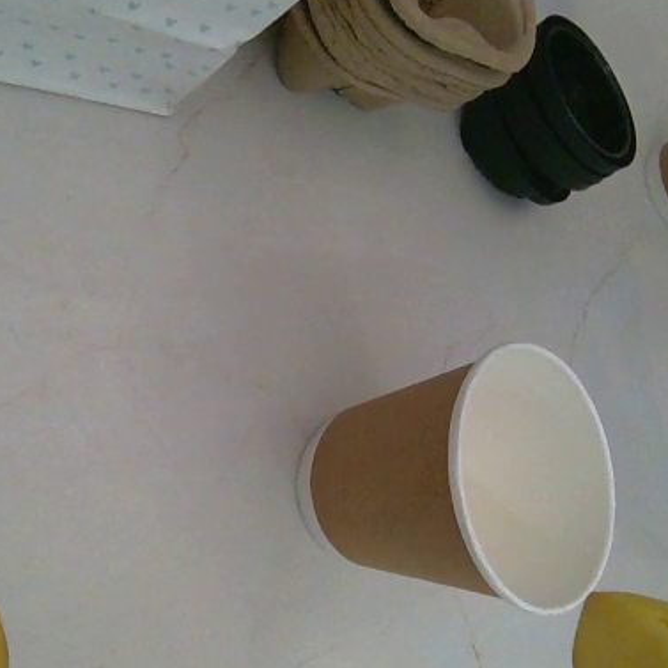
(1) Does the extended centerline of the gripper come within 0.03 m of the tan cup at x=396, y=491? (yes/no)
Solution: No
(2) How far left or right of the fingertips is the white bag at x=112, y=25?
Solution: 0.053 m left
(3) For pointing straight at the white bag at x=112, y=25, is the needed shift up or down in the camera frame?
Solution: Up
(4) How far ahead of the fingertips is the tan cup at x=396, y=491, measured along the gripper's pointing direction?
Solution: 0.118 m
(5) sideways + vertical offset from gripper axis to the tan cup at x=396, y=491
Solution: 0.036 m right; 0.061 m down
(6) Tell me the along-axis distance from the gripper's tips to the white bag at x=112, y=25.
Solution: 0.166 m
